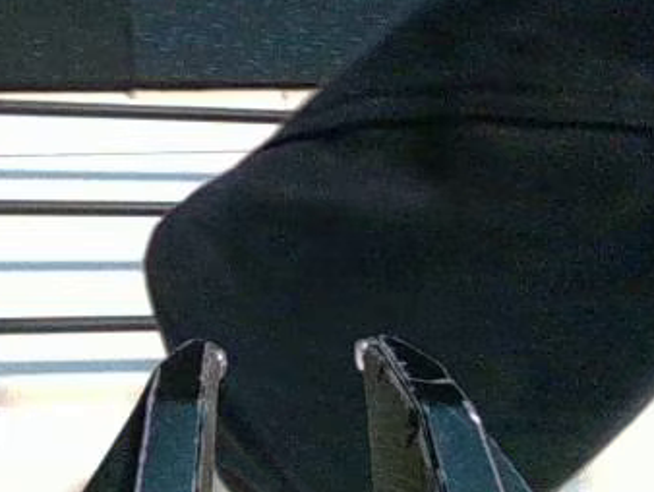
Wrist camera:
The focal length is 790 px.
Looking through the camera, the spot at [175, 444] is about 8.0 centimetres away.
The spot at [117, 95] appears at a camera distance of 87.5 centimetres.
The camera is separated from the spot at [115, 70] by 88.5 centimetres.
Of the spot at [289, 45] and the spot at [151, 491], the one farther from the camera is the spot at [289, 45].
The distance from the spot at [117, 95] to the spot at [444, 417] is 84.5 centimetres.
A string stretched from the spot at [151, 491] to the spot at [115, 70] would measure 87.0 centimetres.
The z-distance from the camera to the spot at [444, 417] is 8.9 centimetres.
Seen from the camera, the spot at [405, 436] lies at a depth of 8.8 centimetres.
